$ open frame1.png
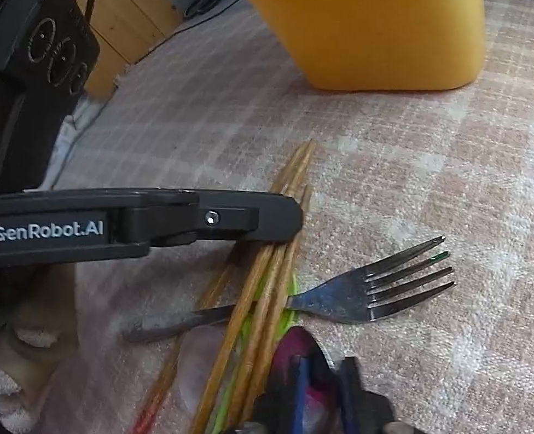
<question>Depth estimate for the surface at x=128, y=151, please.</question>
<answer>Approximately 33.4 cm</answer>
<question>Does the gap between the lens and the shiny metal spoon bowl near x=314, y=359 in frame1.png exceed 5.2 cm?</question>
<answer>Yep</answer>
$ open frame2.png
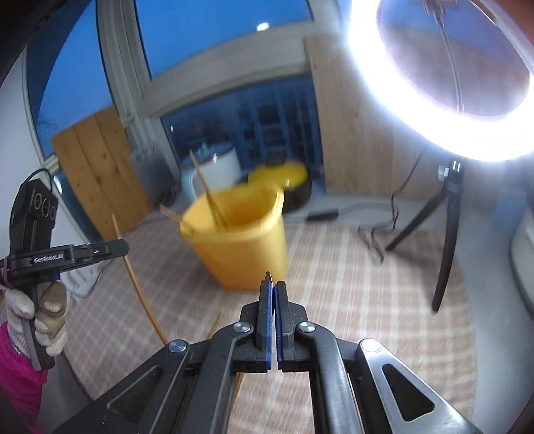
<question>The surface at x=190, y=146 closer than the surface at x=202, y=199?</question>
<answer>Nope</answer>
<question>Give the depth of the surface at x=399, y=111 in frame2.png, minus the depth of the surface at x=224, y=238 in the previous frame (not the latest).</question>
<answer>5.2 cm</answer>
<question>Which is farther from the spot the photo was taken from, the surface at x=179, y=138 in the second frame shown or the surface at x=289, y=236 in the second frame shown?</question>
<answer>The surface at x=179, y=138 in the second frame shown</answer>
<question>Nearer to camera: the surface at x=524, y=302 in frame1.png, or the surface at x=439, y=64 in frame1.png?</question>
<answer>The surface at x=524, y=302 in frame1.png</answer>
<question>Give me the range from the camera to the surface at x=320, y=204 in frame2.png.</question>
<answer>Approximately 48.4 cm</answer>
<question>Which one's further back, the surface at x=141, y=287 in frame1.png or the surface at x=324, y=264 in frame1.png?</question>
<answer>The surface at x=141, y=287 in frame1.png</answer>
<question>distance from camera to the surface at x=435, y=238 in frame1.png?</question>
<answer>Approximately 12.6 cm</answer>
